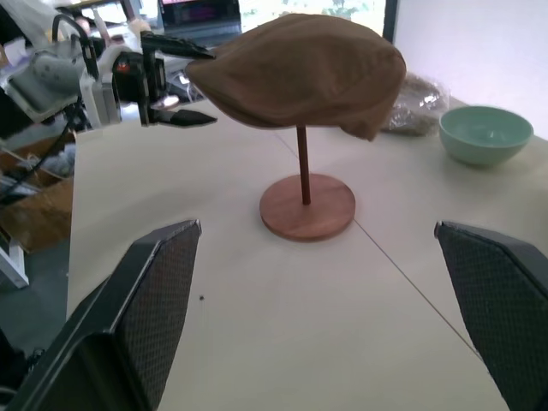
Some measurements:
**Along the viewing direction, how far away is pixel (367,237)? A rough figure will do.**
~17 in

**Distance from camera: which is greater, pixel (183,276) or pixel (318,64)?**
pixel (318,64)

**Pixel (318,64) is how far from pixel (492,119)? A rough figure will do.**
~17 in

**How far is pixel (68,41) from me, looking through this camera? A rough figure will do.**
~15 in

